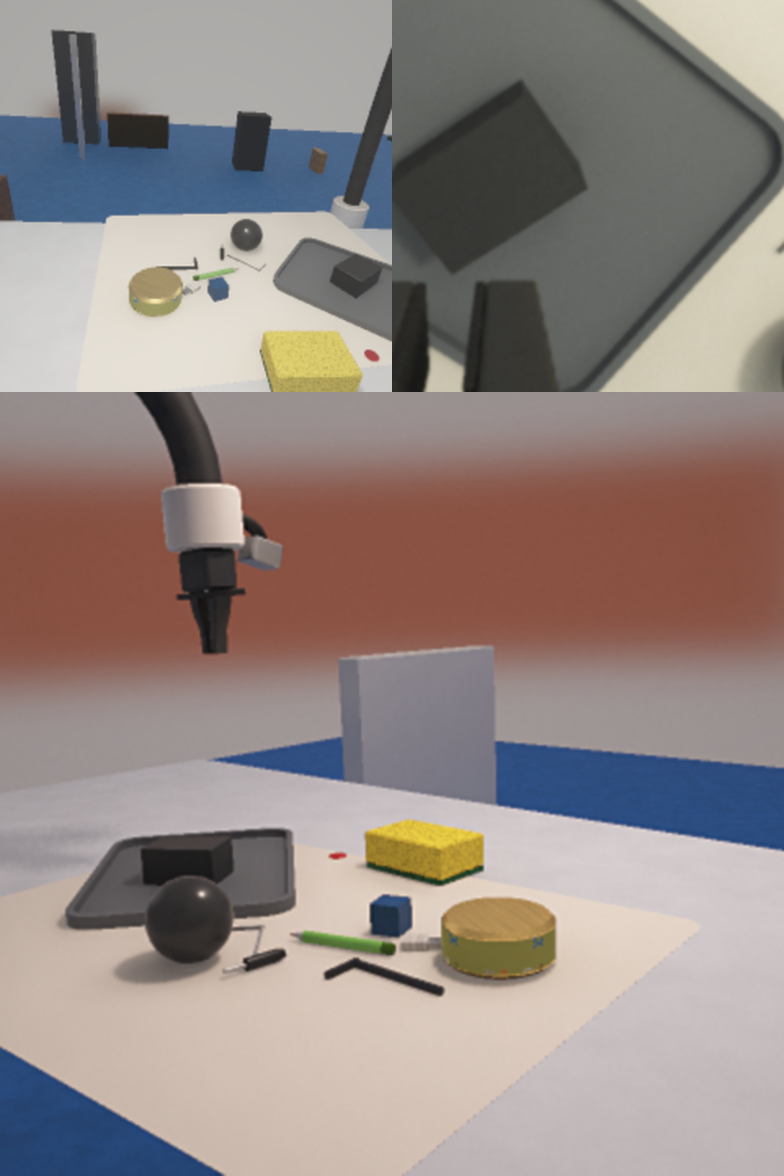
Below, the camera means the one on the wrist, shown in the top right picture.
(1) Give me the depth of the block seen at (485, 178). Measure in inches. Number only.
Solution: 10.9
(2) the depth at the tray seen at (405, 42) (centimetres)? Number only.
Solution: 28.9
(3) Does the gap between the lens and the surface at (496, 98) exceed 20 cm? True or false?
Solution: True.
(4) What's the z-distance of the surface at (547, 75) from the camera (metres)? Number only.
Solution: 0.302
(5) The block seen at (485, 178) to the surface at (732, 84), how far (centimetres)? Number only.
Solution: 12.3
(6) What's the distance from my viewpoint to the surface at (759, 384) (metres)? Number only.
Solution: 0.384
